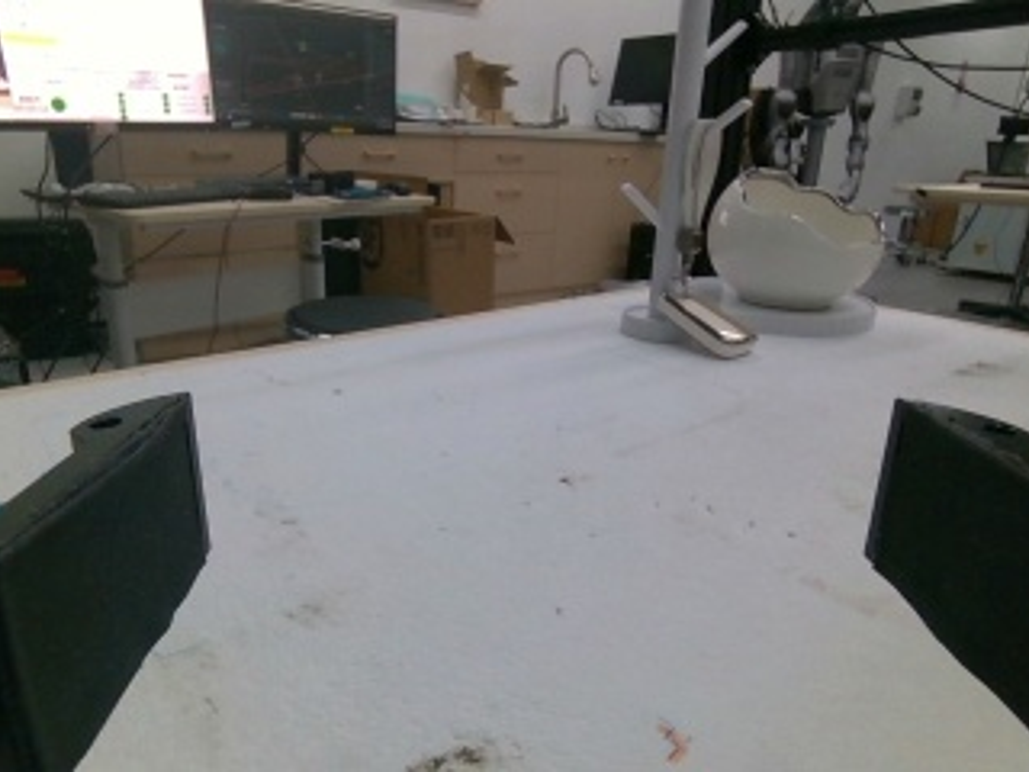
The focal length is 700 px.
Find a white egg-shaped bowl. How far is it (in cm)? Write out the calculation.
Pixel: (795, 246)
Endpoints: (715, 215), (861, 282)
Size in the image = sqrt((861 - 715)^2 + (282 - 215)^2) = 161 px
Actual size: about 12.3 cm
Depth = focal length * actual size / size in the image = 700 * 12.3 / 161 = 53.5 cm
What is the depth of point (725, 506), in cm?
27.9
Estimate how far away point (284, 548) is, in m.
0.24
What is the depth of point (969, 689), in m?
0.19
